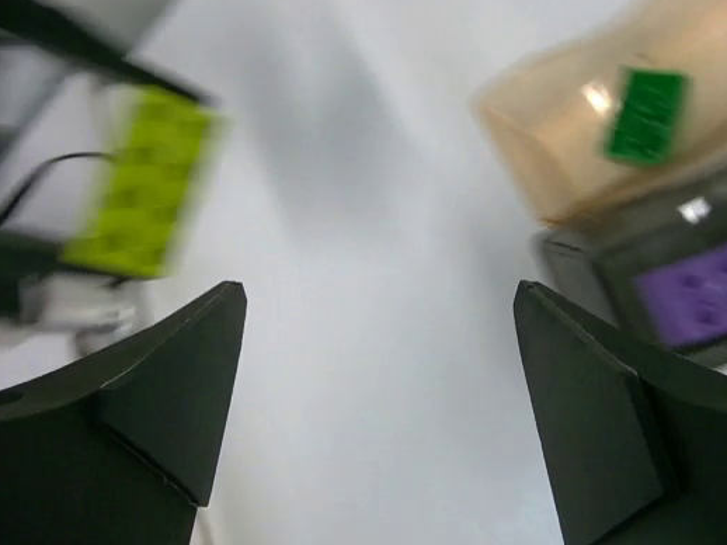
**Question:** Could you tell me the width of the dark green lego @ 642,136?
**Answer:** 2.9 centimeters.

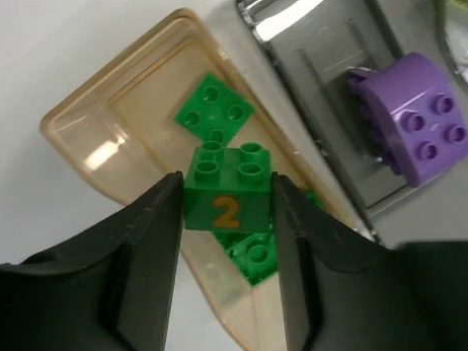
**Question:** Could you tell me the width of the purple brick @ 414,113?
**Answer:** 4.6 centimeters.

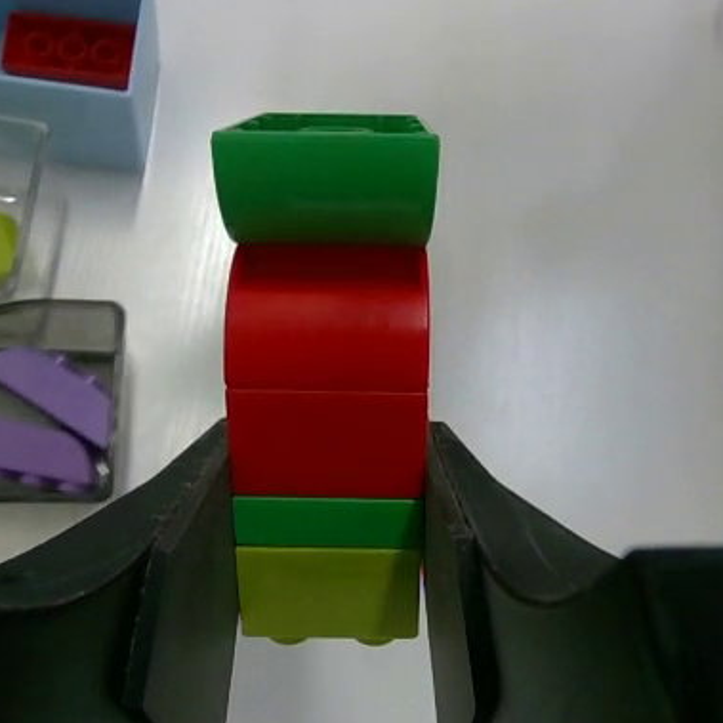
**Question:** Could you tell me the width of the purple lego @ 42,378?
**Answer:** 2.2 centimeters.

